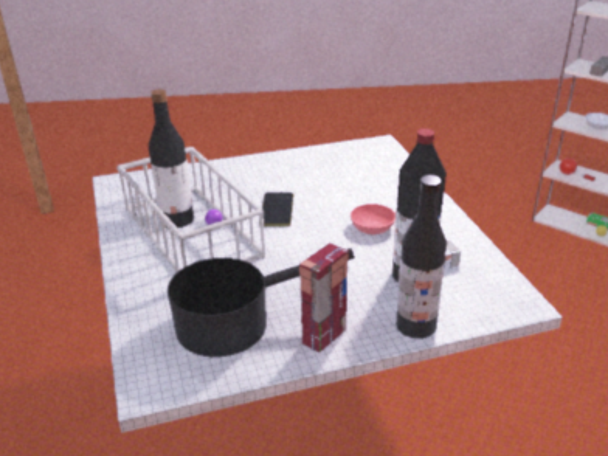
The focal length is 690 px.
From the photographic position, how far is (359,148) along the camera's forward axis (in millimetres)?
1870

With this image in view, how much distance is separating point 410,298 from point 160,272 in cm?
52.8

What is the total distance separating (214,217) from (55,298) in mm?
1513

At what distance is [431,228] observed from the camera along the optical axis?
1106mm

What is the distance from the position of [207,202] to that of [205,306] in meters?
0.388

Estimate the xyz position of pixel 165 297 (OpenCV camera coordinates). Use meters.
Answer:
(-0.267, 0.133, 1.331)

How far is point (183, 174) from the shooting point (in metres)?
1.488

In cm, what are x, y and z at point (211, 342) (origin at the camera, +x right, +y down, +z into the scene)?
(-15.7, 19.4, 116.4)

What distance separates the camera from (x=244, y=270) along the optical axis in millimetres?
1272

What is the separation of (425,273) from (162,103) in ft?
2.130

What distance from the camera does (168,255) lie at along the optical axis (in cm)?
142.1

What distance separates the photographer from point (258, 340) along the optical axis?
3.983 feet

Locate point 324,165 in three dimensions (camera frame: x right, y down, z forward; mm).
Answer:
(55, -162, 1788)

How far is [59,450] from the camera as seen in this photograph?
212.0 cm

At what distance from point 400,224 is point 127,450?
1.302 metres

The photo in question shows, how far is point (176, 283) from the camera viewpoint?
123.5cm

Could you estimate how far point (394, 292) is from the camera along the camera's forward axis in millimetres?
1327

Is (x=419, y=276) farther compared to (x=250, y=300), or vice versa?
(x=250, y=300)

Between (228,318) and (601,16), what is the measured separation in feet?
7.141
